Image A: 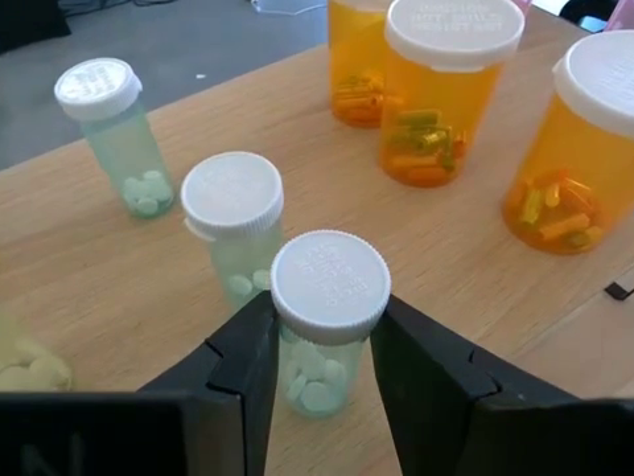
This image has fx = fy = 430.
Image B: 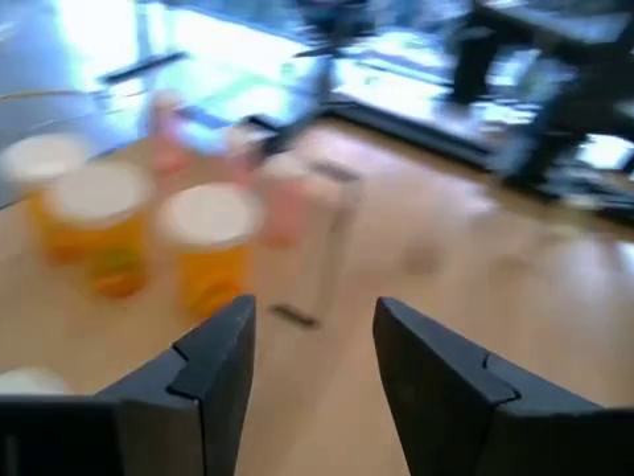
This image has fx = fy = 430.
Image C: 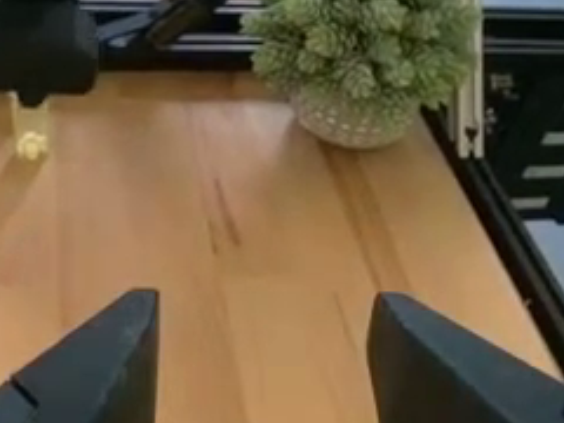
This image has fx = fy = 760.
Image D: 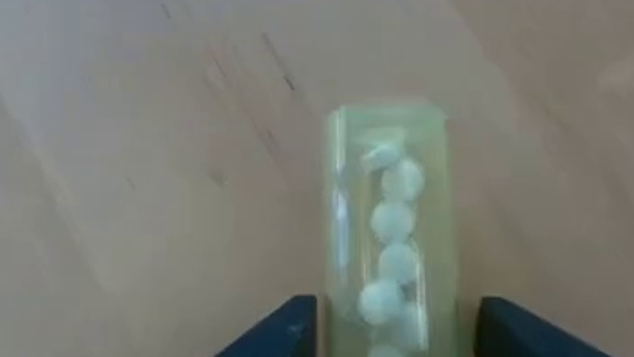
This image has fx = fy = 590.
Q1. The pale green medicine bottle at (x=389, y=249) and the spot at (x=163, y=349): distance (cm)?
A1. 5.2

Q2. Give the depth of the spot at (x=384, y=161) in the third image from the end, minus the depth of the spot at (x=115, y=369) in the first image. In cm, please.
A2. 59.4

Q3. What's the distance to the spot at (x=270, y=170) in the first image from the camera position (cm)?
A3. 11.2

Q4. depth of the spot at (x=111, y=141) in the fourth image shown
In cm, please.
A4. 13.0

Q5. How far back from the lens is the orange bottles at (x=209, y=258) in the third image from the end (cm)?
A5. 21.8

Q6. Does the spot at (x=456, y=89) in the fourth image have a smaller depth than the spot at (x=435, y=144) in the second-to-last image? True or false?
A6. true

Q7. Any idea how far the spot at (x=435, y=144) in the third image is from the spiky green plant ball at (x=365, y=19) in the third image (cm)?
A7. 15.1

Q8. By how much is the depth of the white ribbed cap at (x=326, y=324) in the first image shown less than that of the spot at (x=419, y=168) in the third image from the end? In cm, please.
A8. 63.9

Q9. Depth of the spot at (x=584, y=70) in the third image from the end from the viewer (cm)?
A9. 59.1

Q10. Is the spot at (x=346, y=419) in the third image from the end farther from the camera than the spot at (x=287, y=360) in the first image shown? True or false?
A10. true

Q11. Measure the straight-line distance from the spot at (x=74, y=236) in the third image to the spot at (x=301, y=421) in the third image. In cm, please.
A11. 18.1

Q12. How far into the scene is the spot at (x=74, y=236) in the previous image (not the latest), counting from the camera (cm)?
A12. 47.0

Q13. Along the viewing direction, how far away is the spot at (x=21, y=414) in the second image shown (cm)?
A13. 3.2

